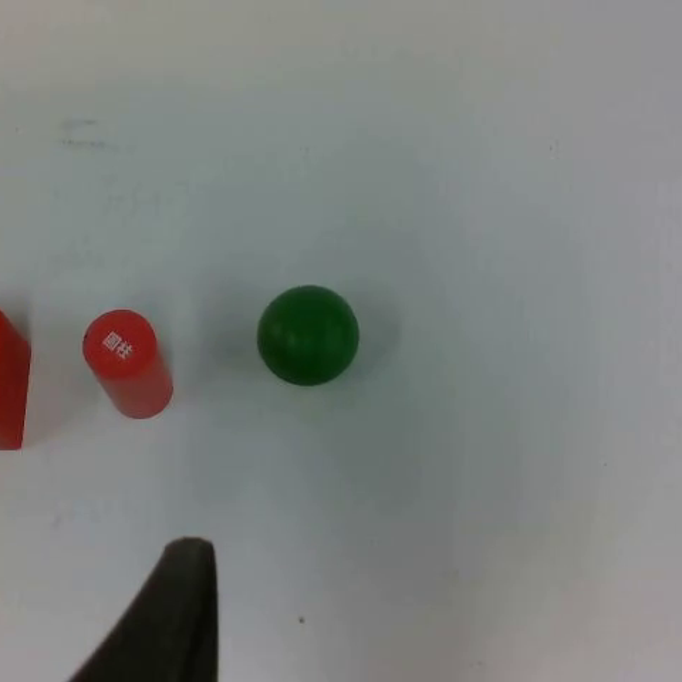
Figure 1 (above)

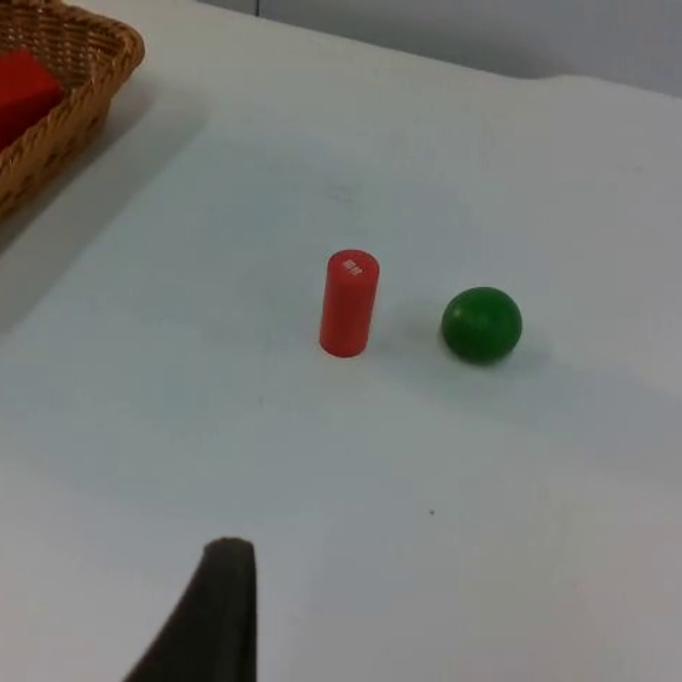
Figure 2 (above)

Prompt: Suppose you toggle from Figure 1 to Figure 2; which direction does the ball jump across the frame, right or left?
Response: right

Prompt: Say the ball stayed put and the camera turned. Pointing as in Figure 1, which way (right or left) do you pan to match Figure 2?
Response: left

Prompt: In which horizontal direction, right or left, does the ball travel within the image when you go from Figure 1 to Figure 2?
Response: right

